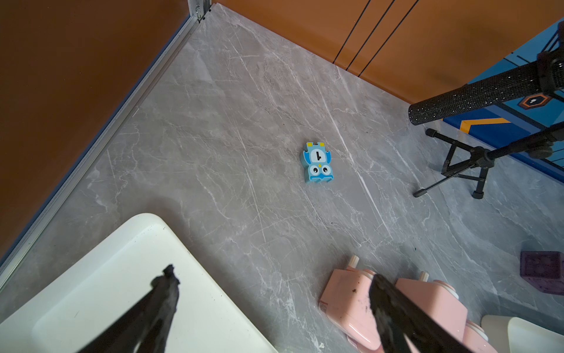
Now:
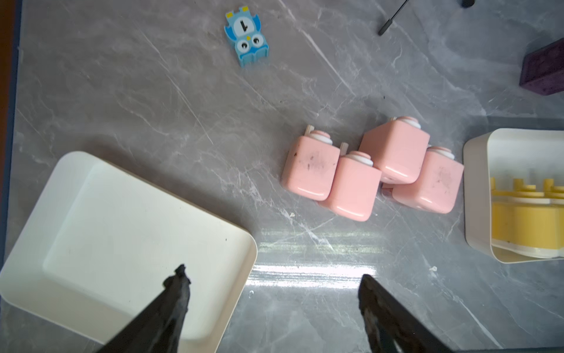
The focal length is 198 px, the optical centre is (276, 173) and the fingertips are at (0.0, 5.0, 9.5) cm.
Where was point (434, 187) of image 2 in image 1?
out of view
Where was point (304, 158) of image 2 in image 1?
[363, 298]
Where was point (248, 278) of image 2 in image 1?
out of view
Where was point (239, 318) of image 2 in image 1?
out of view
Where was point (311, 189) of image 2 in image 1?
[364, 334]
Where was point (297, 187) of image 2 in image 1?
[350, 326]
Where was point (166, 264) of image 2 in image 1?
out of view
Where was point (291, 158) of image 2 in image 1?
[347, 291]
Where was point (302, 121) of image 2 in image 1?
[346, 247]
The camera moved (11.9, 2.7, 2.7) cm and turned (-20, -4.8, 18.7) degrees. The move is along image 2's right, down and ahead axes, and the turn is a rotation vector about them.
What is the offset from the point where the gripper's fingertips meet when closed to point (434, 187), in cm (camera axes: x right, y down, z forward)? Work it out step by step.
In image 1: out of view, so can't triangulate
Estimated depth ≈ 23.9 cm
Right of the camera = (x − centre x) × depth / focal length = (434 − 276) × 23.9 / 198 = 19.1 cm
Down from the camera = (y − centre y) × depth / focal length = (187 − 173) × 23.9 / 198 = 1.7 cm
Offset = (right, down, depth) − fingertips = (19.1, 1.7, 23.9) − (0.0, 5.0, 9.5) = (19.1, -3.3, 14.4) cm
Between the fingers? no
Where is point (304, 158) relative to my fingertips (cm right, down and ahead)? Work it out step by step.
In image 1: (363, 298)
Lens distortion: small
Corrected for the turn = (363, 298) rotated by (20, 4.8, -18.7) degrees = (395, 188)
Parallax in x = 395 − 304 = 91 px
Pixels from centre = 395 − 276 = 119 px
Depth = (focal length × move right − pixels from centre × move ahead) / parallax = (198 × 11.9 − 119 × 2.7) / 91 = (2356.2 − 321.3) / 91 = 2034.9 / 91 = 22.4 cm
Right of the camera = (x − centre x) × depth / focal length = (304 − 276) × 22.4 / 198 = 3.2 cm
Down from the camera = (y − centre y) × depth / focal length = (158 − 173) × 22.4 / 198 = -1.7 cm
Offset = (right, down, depth) − fingertips = (3.2, -1.7, 22.4) − (0.0, 5.0, 9.5) = (3.2, -6.7, 12.9) cm
Between the fingers? no
